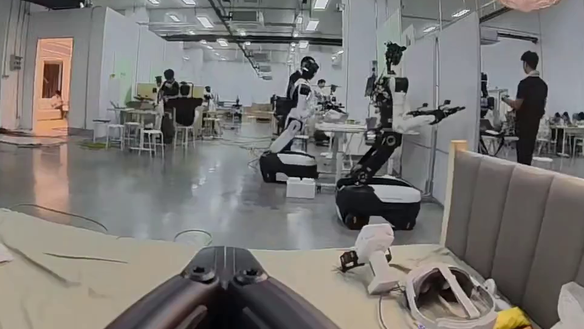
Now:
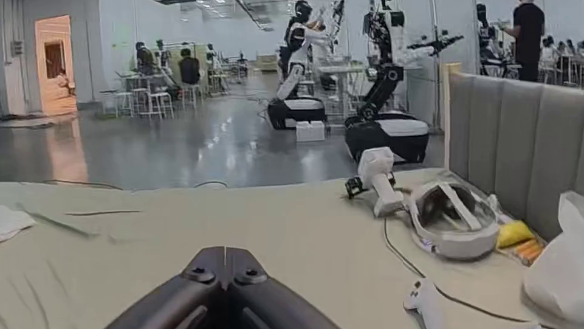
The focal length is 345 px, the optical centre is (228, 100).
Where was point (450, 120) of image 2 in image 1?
[451, 198]
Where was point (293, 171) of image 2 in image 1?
[279, 228]
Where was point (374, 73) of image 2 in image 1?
[372, 136]
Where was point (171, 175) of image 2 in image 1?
[154, 216]
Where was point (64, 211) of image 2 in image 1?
[44, 249]
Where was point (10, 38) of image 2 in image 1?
[10, 51]
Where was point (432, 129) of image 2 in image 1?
[425, 197]
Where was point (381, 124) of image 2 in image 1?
[375, 189]
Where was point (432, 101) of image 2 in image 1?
[426, 168]
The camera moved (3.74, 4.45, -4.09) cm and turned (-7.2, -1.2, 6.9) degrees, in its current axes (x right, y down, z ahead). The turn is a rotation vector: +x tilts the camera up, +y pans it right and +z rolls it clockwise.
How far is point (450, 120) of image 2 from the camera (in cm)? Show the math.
Same point in image 1: (451, 198)
Lens distortion: too large to triangulate
Estimated depth: about 107.6 cm
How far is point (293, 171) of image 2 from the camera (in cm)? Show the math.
Same point in image 1: (279, 228)
Lens distortion: too large to triangulate
Estimated depth: about 275.7 cm
